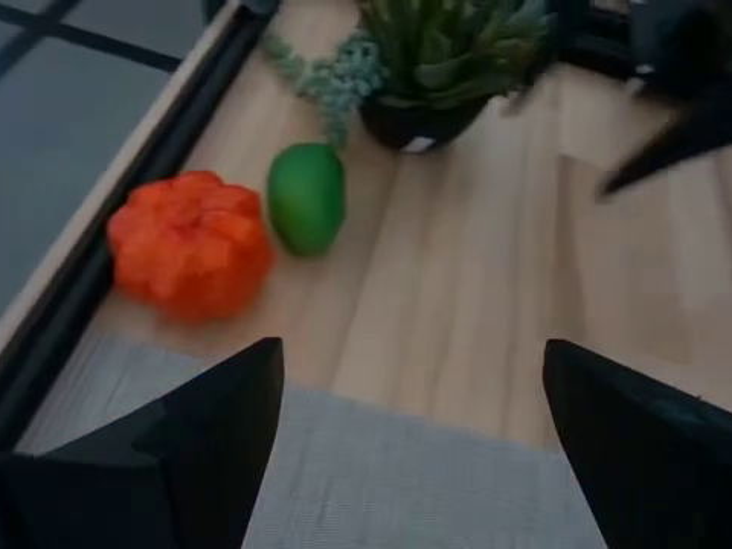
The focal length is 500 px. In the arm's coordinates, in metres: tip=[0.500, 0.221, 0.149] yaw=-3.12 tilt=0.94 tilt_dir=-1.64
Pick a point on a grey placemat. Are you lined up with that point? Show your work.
Grey placemat: at (386, 481)
Spot straight below the gripper: (364, 492)
Error right in the picture ≈ 0.011 m
Error up in the picture ≈ 0.005 m
Picture right, in the arm's axes = (cos(yaw), sin(yaw)) = (cos(-3.12), sin(-3.12)) = (-1.000, -0.022)
Picture up, in the arm's axes = (-sin(yaw), cos(yaw)) = (0.022, -1.000)
Move = error right * picture right + error up * picture up = 0.011 * (-1.000, -0.022) + 0.005 * (0.022, -1.000) = (-0.011, -0.005) m
Goal = tip + move = (0.500, 0.221) + (-0.011, -0.005) = (0.489, 0.216) m
Distance to move = sqrt((-0.011)^2 + (-0.005)^2) = 0.012 m
Lined up (within 0.02 m)? 0.012 < 0.02, so yes
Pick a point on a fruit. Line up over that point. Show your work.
Fruit: at (305, 182)
Spot straight below the gripper: (364, 492)
Error right in the picture ≈ -0.039 m
Error up in the picture ≈ 0.147 m
Picture right, in the arm's axes = (cos(yaw), sin(yaw)) = (cos(-3.12), sin(-3.12)) = (-1.000, -0.022)
Picture up, in the arm's axes = (-sin(yaw), cos(yaw)) = (0.022, -1.000)
Move = error right * picture right + error up * picture up = -0.039 * (-1.000, -0.022) + 0.147 * (0.022, -1.000) = (0.042, -0.146) m
Goal = tip + move = (0.500, 0.221) + (0.042, -0.146) = (0.542, 0.075) m
Distance to move = sqrt(0.042^2 + (-0.146)^2) = 0.152 m
Lined up before moving (within 0.02 m)? 0.152 >= 0.02, so no
